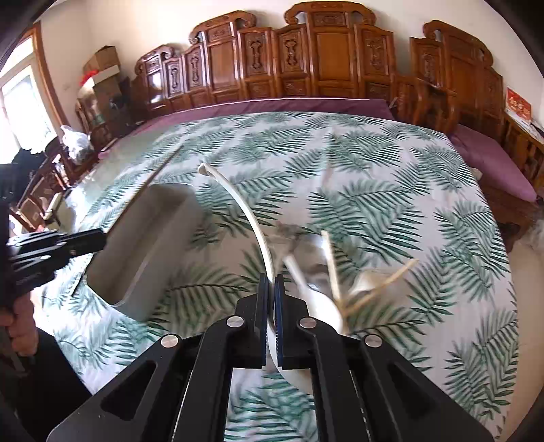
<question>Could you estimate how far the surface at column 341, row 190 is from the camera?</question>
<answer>Approximately 31.5 centimetres</answer>
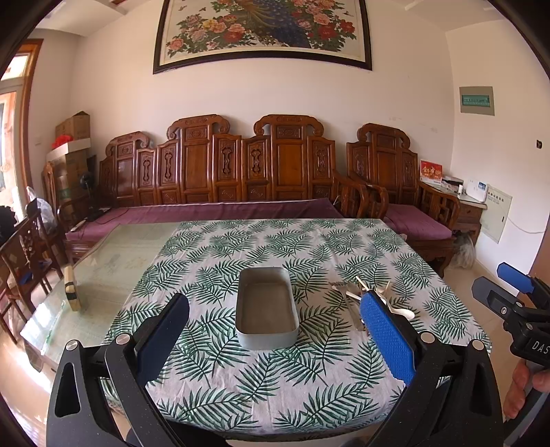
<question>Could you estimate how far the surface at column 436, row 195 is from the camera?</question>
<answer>Approximately 127.1 centimetres</answer>
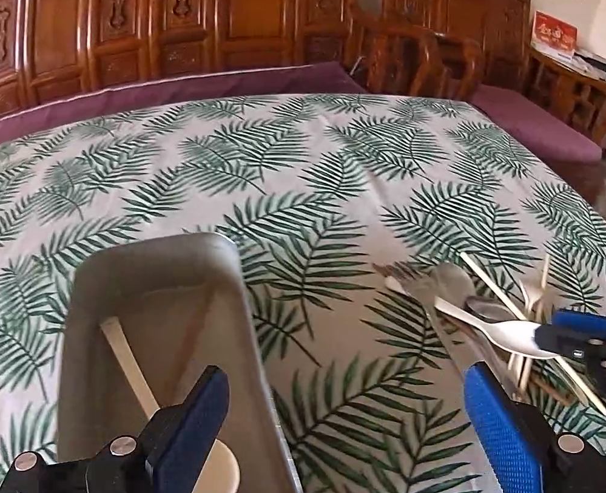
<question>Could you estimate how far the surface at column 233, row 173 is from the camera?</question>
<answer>Approximately 42.9 centimetres</answer>
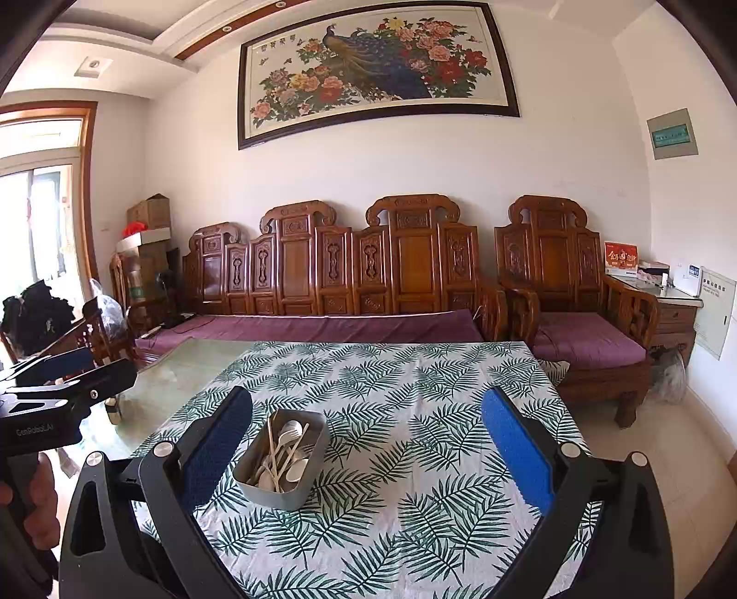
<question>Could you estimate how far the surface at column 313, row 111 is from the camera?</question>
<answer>Approximately 142.4 centimetres</answer>
